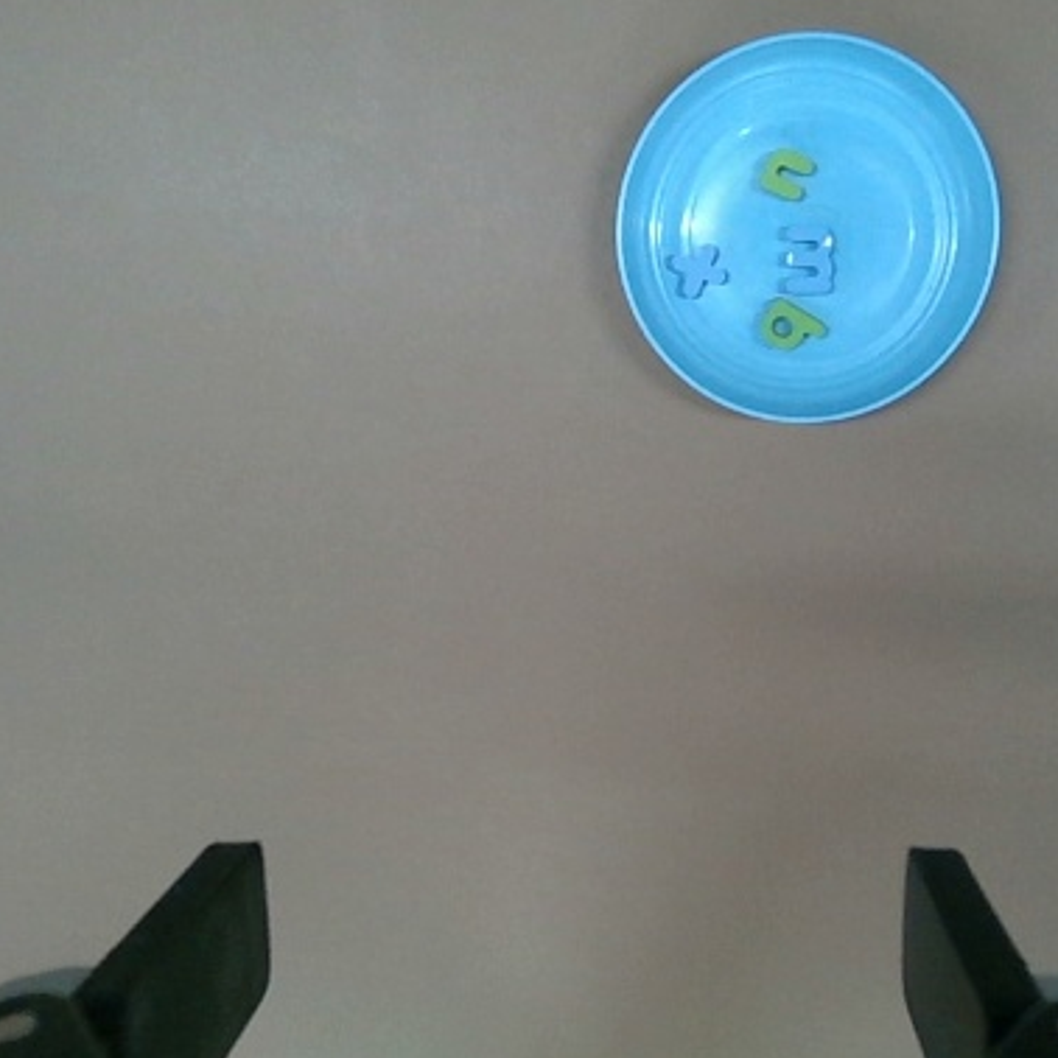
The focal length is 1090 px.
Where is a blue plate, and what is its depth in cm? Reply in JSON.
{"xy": [807, 194], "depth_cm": 58.2}
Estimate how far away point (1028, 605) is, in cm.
62.5
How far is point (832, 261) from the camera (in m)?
0.589
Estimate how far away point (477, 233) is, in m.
0.597
